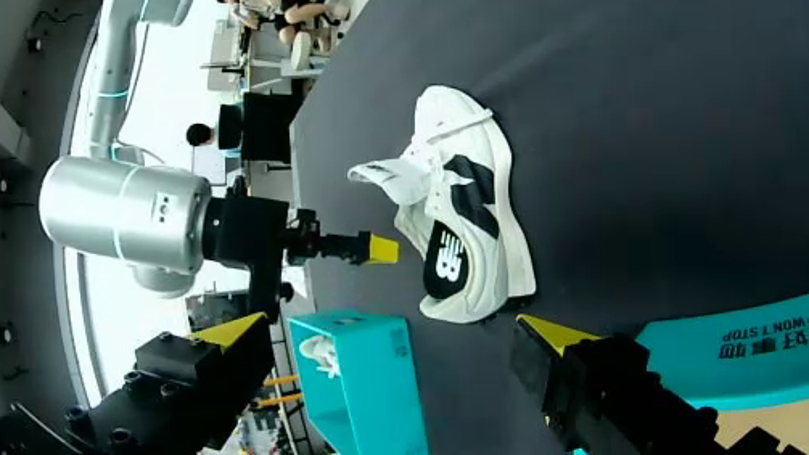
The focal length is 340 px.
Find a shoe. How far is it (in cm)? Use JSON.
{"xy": [447, 184], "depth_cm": 35.2}
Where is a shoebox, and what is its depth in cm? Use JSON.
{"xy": [365, 409], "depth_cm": 48.7}
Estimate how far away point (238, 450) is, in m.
2.395
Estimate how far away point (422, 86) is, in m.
0.513
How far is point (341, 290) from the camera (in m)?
0.838
